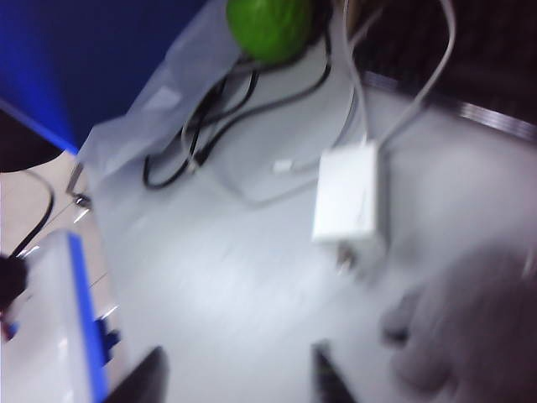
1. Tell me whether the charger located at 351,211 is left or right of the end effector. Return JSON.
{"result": "right"}
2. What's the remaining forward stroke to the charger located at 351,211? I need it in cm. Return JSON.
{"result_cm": 14}
